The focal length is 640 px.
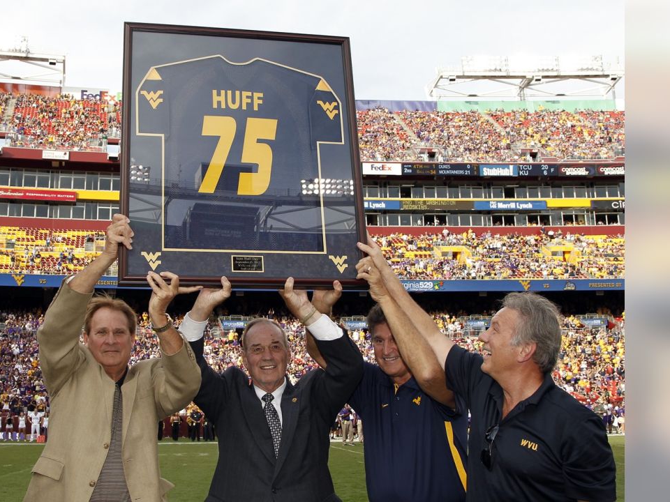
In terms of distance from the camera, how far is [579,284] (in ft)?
114

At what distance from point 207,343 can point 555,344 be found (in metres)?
27.0

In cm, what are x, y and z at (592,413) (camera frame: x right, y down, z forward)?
(107, 68, 273)

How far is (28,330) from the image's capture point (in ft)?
98.2

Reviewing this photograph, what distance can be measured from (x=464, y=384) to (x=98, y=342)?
195cm

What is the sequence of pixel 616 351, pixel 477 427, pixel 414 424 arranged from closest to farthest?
1. pixel 477 427
2. pixel 414 424
3. pixel 616 351

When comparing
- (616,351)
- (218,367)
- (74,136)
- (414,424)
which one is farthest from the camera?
(74,136)

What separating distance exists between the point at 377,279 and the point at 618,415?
953 inches

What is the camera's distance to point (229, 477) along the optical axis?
353cm

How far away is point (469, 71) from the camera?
51.0 metres

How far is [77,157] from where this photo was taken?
36205 mm

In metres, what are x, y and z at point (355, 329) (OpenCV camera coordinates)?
(1.05, 4.06, 33.18)

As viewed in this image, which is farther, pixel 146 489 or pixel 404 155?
pixel 404 155

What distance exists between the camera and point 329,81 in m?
3.84

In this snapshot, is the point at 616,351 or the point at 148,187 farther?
the point at 616,351

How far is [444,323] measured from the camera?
3474 centimetres

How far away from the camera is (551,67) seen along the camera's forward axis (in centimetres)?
5449

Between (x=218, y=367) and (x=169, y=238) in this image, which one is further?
(x=218, y=367)

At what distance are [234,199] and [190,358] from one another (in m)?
0.89

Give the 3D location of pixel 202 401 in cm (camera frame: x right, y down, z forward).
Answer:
(-77, 87, 367)

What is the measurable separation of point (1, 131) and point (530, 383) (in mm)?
40152

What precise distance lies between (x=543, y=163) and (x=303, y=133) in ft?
131

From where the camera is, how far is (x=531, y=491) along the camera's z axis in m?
2.76
